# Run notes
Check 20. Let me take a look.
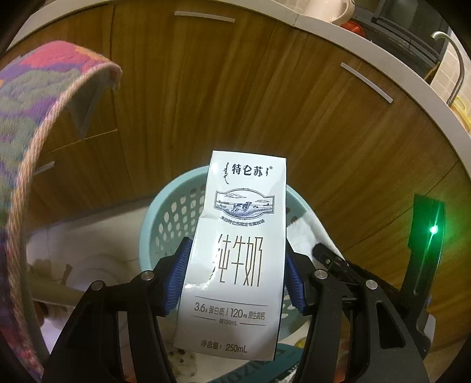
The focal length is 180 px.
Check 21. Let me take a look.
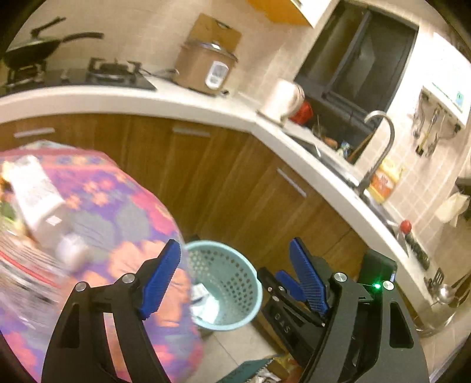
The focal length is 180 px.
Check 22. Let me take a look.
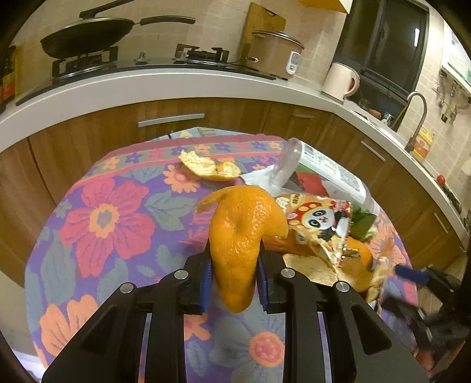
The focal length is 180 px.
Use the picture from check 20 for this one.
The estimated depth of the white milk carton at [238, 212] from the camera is 4.2 inches.
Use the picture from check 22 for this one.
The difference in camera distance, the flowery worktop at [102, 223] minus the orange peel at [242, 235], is 2.6 inches.
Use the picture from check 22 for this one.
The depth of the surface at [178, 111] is 12.7 inches.
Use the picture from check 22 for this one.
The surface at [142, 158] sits 9.7 inches from the camera.
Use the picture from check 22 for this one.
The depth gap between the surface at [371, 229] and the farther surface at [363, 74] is 26.4 inches.
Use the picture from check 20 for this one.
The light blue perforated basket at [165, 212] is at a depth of 9.6 inches.
